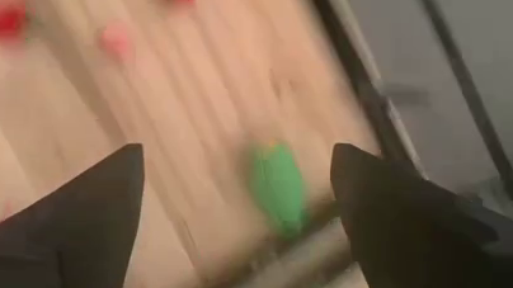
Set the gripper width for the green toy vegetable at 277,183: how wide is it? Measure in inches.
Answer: 2.3 inches
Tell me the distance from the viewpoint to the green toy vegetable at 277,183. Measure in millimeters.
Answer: 438 millimeters
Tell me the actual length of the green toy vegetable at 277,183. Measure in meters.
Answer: 0.095 meters
